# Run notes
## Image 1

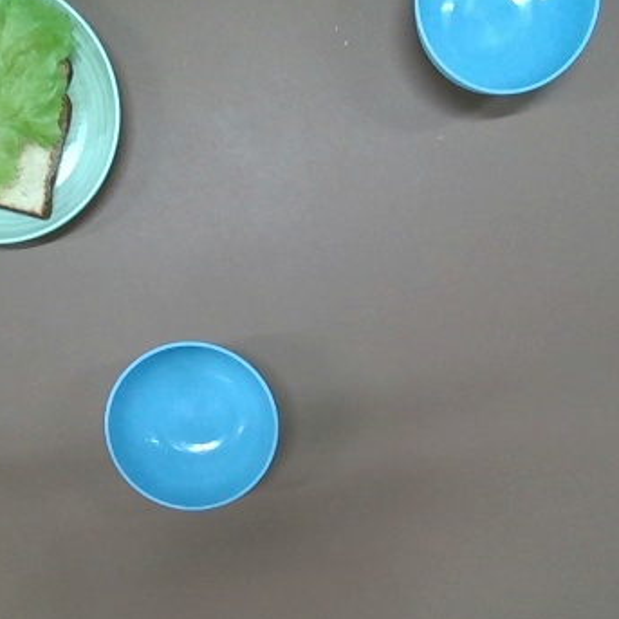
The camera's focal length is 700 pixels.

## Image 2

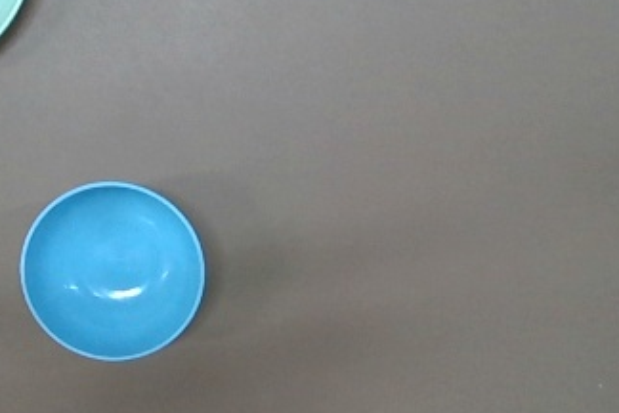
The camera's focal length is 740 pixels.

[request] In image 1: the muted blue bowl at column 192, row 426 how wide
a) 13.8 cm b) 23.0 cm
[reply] a) 13.8 cm
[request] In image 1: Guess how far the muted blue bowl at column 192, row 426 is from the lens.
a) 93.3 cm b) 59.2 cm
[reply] b) 59.2 cm
